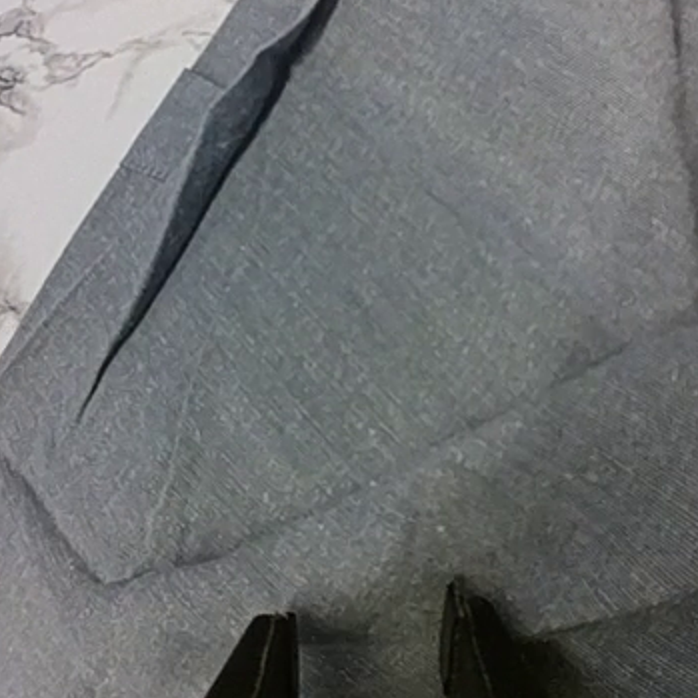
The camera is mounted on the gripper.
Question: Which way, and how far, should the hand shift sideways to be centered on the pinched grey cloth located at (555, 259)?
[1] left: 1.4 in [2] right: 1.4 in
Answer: [2]

